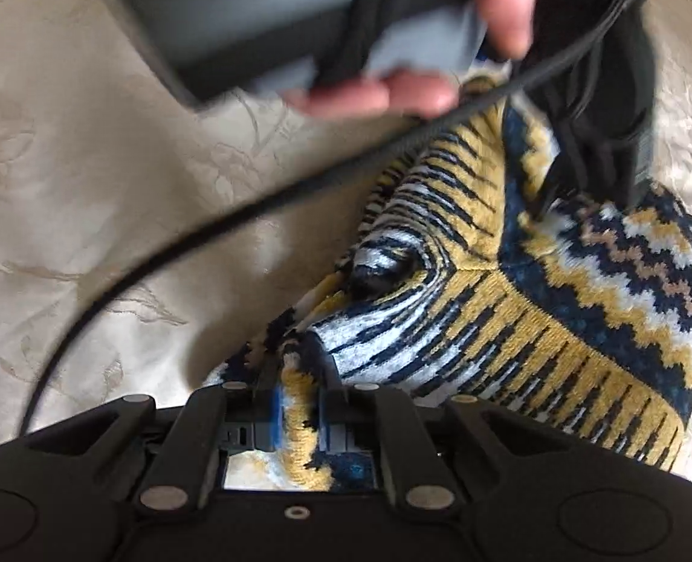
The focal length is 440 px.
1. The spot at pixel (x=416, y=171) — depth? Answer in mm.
228
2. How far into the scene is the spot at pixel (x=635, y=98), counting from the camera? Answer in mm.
128
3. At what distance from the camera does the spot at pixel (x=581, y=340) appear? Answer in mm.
219
